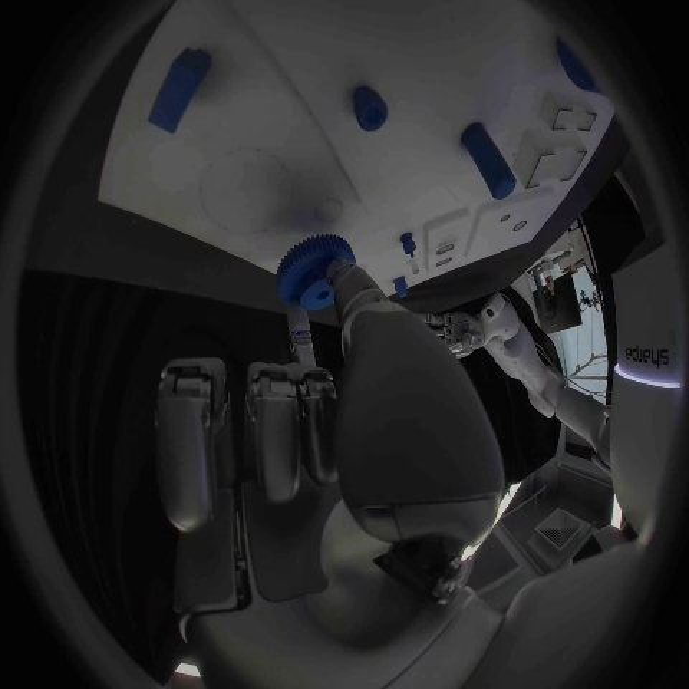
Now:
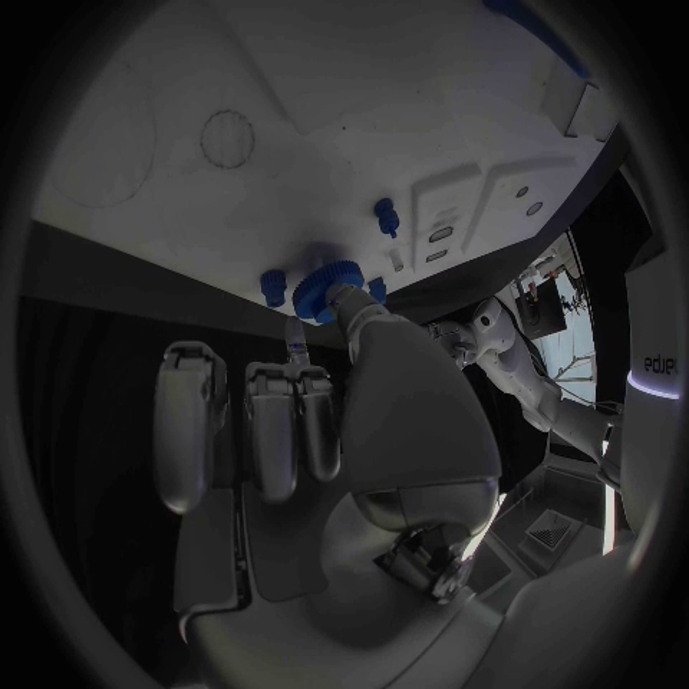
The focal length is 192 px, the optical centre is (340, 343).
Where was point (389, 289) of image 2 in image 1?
[409, 284]
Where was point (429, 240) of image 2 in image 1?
[437, 253]
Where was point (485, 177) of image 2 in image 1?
[474, 214]
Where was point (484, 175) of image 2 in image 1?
[473, 214]
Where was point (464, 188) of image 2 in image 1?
[458, 223]
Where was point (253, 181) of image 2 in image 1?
[335, 228]
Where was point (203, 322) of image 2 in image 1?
[270, 307]
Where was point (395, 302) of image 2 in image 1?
[414, 294]
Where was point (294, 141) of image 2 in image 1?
[361, 211]
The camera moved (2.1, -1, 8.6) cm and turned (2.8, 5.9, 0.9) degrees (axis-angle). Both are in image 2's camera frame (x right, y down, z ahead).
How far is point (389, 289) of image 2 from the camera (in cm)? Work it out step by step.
In image 1: (409, 284)
Lens distortion: too large to triangulate
Depth ≈ 26.2 cm
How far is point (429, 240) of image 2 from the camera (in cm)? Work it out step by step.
In image 1: (437, 253)
Lens distortion: too large to triangulate
Depth ≈ 15.7 cm
